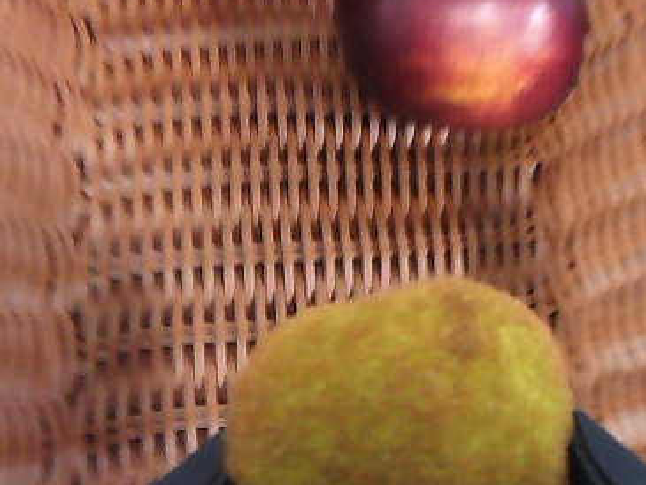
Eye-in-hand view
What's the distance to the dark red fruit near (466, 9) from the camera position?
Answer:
That's 18.8 cm.
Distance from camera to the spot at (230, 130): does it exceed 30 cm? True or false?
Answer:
false
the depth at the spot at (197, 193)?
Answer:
It's about 22.8 cm away.
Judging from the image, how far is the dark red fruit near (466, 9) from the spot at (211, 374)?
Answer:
Roughly 11.2 cm in a straight line.
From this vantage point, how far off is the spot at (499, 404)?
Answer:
It's about 9.3 cm away.
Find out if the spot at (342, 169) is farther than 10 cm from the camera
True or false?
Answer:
true
